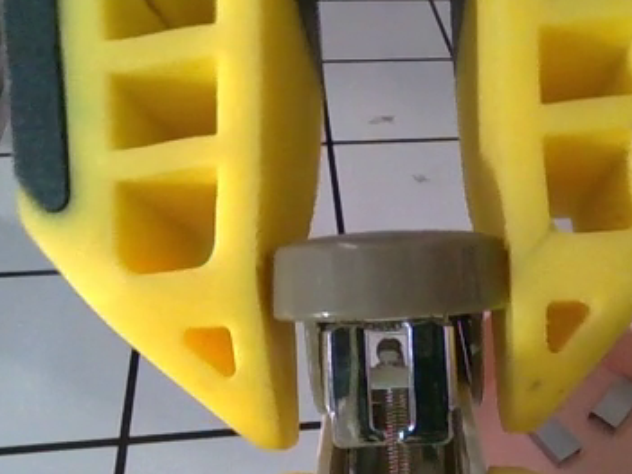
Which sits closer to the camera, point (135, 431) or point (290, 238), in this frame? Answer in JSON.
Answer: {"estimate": "point (290, 238)"}
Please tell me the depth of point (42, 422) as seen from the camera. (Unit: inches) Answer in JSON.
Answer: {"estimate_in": 12.0}
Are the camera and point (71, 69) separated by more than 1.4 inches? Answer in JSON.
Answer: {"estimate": true}
